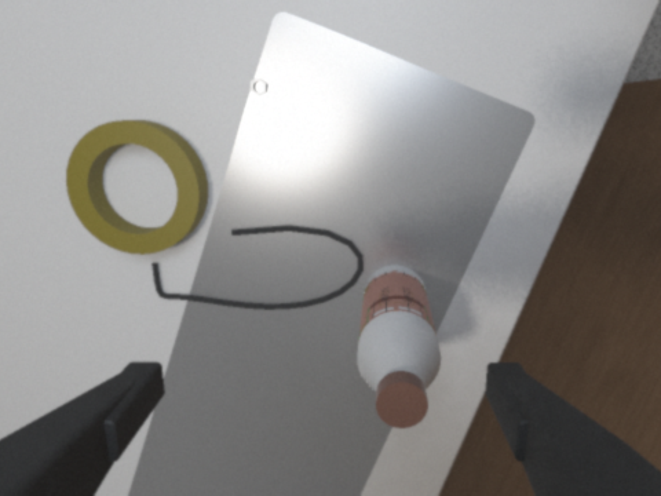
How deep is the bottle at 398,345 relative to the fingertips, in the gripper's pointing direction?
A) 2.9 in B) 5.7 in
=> B)
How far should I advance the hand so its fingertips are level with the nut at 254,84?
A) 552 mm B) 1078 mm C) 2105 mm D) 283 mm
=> D)
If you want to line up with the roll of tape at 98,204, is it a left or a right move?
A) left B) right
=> A)
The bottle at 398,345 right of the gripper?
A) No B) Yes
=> B)
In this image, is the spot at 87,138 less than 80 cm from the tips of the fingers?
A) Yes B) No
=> A)
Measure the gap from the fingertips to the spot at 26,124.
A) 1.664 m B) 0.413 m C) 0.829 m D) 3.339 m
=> B)
